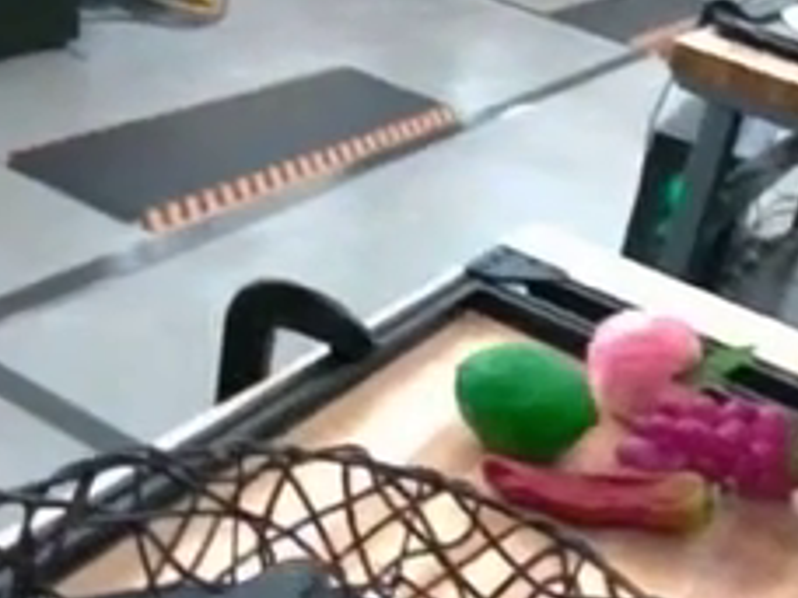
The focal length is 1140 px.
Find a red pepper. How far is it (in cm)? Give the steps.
Location: (635, 501)
Edge pixels: (492, 487), (708, 506)
Apparent size = √((708 - 492)² + (506 - 487)²) = 217 px
Real size ≈ 12.5 cm
Distance = focal length · real size / apparent size = 1140 · 12.5 / 217 = 65.7 cm
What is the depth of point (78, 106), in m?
3.214
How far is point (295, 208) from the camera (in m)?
2.949
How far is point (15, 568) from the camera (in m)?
0.485
